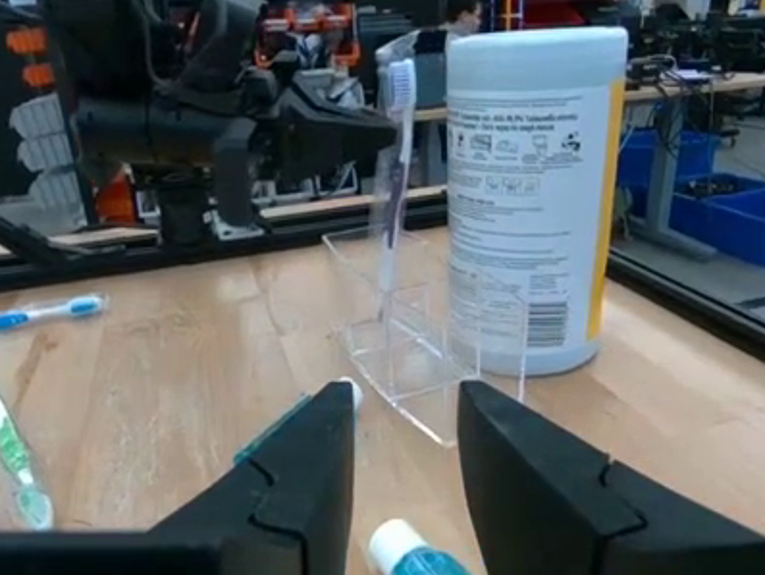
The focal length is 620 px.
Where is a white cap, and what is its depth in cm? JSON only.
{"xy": [394, 539], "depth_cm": 27.4}
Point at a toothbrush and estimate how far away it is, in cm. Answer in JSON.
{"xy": [81, 305], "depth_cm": 56.6}
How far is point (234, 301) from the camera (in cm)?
57.5
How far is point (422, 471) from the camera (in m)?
0.337
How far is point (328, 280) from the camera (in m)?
0.605
